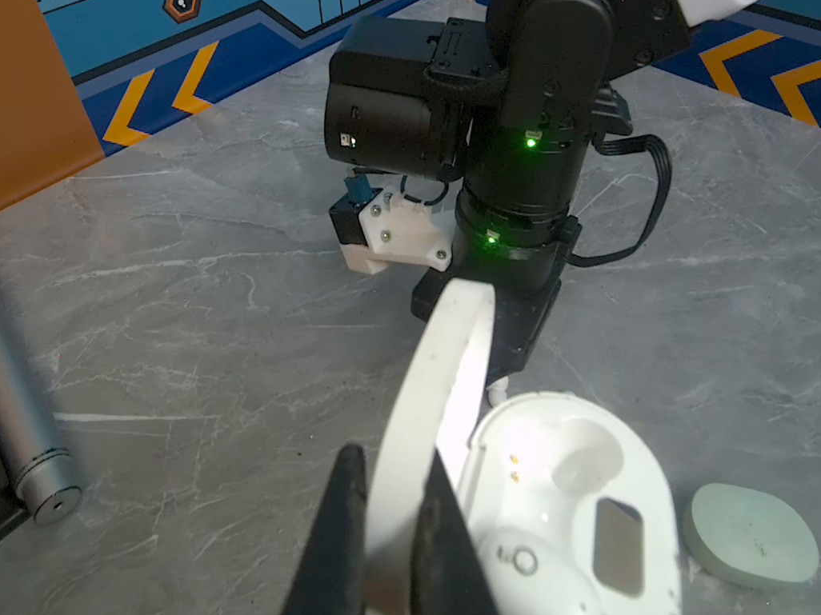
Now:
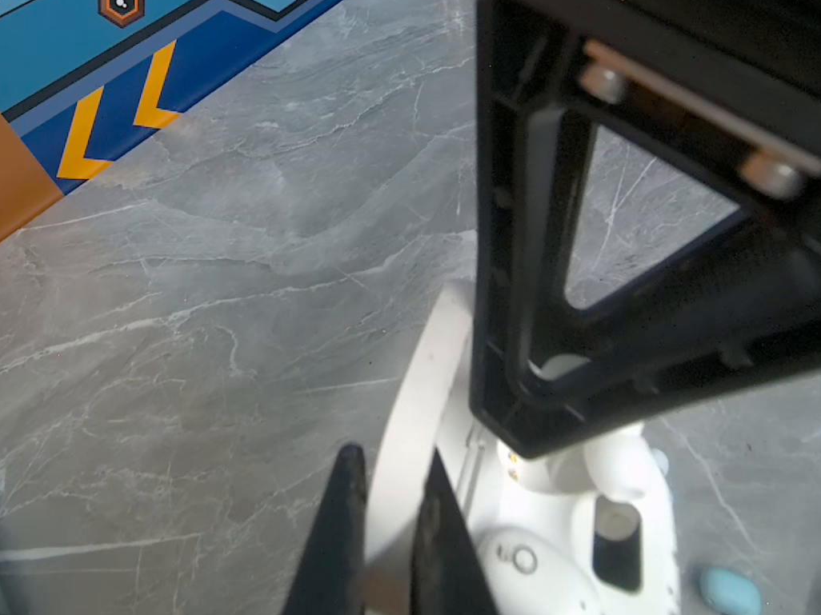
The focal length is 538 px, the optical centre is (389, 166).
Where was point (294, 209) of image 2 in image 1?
[308, 192]
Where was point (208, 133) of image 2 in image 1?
[237, 122]
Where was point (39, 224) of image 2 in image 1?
[86, 175]
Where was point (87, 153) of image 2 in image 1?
[130, 124]
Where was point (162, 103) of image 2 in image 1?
[198, 92]
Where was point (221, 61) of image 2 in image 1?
[252, 65]
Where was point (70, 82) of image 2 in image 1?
[129, 61]
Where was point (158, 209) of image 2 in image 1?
[191, 177]
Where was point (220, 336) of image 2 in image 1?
[241, 279]
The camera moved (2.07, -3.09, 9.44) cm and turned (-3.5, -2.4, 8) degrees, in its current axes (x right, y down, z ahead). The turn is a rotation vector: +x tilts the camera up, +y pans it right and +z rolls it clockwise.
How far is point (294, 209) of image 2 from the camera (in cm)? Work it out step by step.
Same point in image 1: (308, 192)
Lens distortion: small
Corrected for the turn = (308, 192) rotated by (3.5, 2.4, -8) degrees = (333, 169)
Parallax in y = 169 - 209 = -40 px
Pixels from centre = 169 - 166 = 3 px
Depth = (focal length * move down - pixels from centre * move ahead) / parallax = (538 * (-3.09) - 3 * 9.44) / (-40) = (-1662.42 - 28.32) / (-40) = -1690.74 / (-40) = 42.3 cm
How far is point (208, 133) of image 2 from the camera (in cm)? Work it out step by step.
Same point in image 1: (237, 122)
Lens distortion: small
Corrected for the turn = (237, 122) rotated by (3.5, 2.4, -8) degrees = (253, 109)
Parallax in x = 253 - 208 = 45 px
Pixels from centre = 253 - 389 = -136 px
Depth = (focal length * move right - pixels from centre * move ahead) / parallax = (538 * 2.07 - (-136) * 9.44) / 45 = (1113.66 - (-1283.84)) / 45 = 2397.5 / 45 = 53.3 cm
